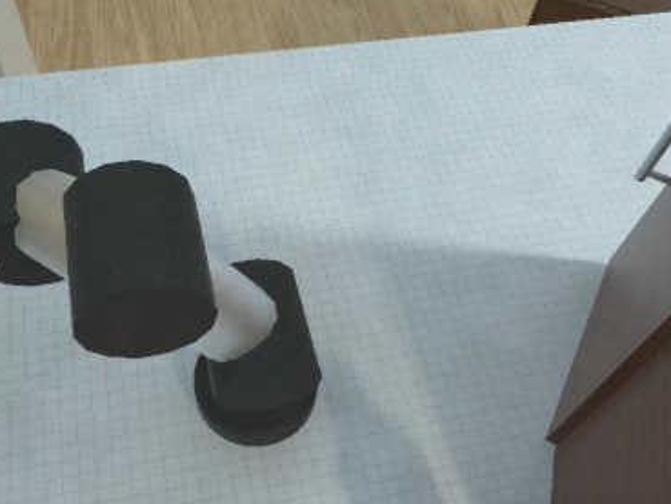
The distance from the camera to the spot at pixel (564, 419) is 66.8 centimeters.
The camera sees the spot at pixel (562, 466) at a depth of 67.1 centimeters.
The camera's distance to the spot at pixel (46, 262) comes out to 50.8 centimeters.
